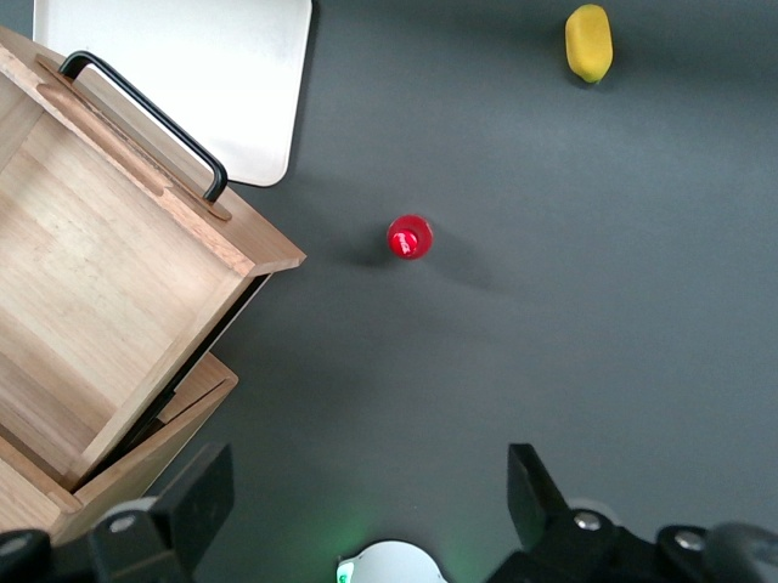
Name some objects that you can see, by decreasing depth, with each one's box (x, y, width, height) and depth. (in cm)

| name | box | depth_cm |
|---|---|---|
| white tray | [33, 0, 278, 186] | 62.8 |
| red cup | [387, 215, 47, 45] | 46.4 |
| wooden drawer cabinet | [0, 29, 304, 503] | 46.4 |

